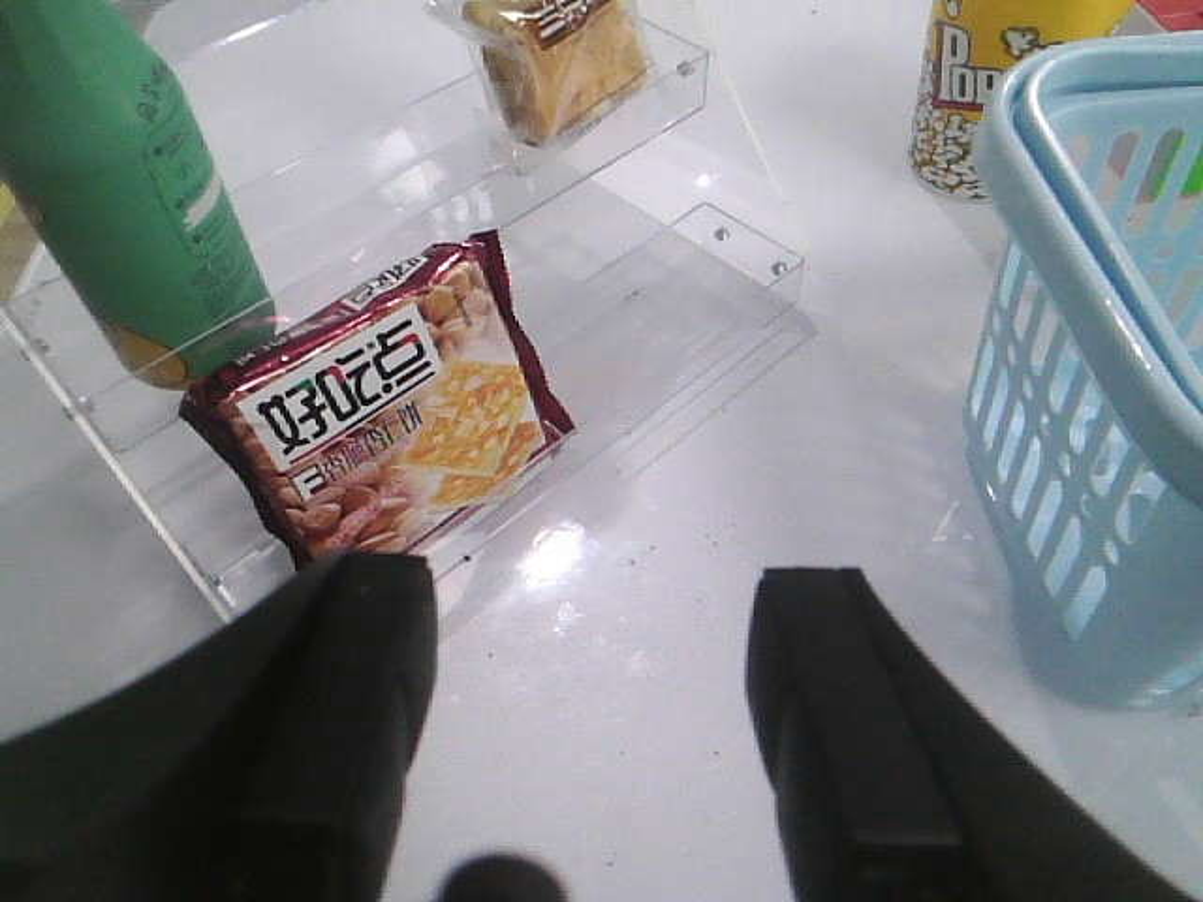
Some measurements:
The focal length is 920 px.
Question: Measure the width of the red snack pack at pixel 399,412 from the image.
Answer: 0.137 meters

